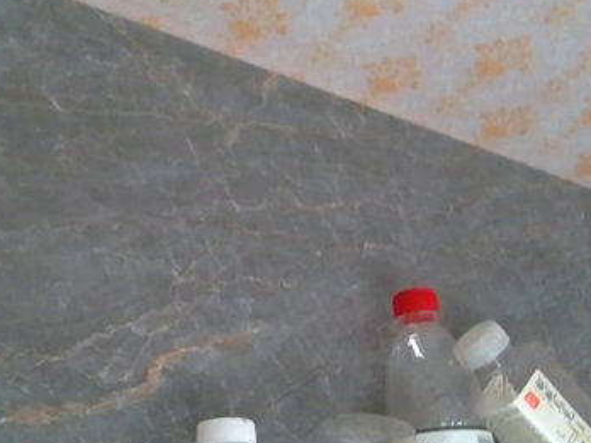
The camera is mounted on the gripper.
Depth check: is the spot at pixel (29, 326) in front of the spot at pixel (335, 60) from the camera's point of view? Answer yes or no.
Yes
Can you estimate how far the spot at pixel (318, 255) is from the spot at pixel (114, 272) in cm? Reply in plain English.
The estimated distance from the spot at pixel (318, 255) to the spot at pixel (114, 272) is 16.5 centimeters.
Taking 60 centimeters as the threshold, is the spot at pixel (114, 272) beyond it from the camera? Answer yes or no.
No
Could you check if the spot at pixel (432, 126) is closer to the camera than 200 centimeters? Answer yes or no.
Yes
Depth estimate for the spot at pixel (318, 255), please. Answer in cm. Reply in plain English.
The distance between the lens and the spot at pixel (318, 255) is 50.8 centimeters.
Would the spot at pixel (559, 263) be more than 47 centimeters from the camera in this shot? Answer yes or no.
Yes
I need the actual distance from the spot at pixel (559, 263) to the spot at pixel (335, 60), not the on-screen one. Answer in cm. Reply in plain English.
The actual distance between the spot at pixel (559, 263) and the spot at pixel (335, 60) is close to 30.5 centimeters.
Length of the straight line joining the spot at pixel (432, 126) and the spot at pixel (564, 73) in cm? Reply in plain English.
The straight-line distance between the spot at pixel (432, 126) and the spot at pixel (564, 73) is 12.2 centimeters.
